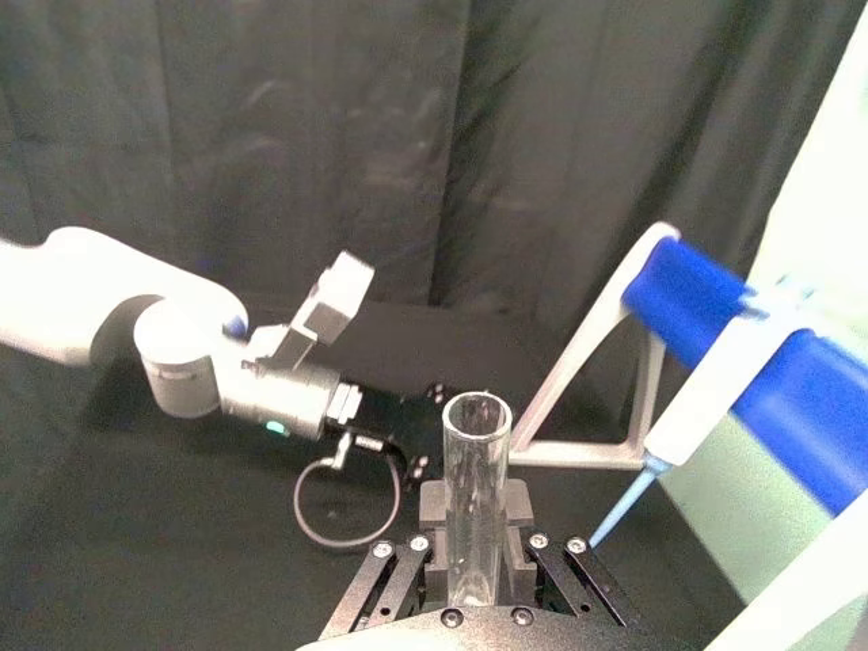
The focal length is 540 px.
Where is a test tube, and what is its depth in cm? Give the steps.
Location: (478, 419)
Endpoints: (446, 499), (503, 499)
Size in pixels = 503 − 446 = 57 px
Actual size ≈ 1.7 cm
Distance = focal length × actual size ÷ size in pixels = 540 × 1.7 ÷ 57 = 16.1 cm
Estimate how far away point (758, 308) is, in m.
0.31
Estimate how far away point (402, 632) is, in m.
0.12
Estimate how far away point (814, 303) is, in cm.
72.7
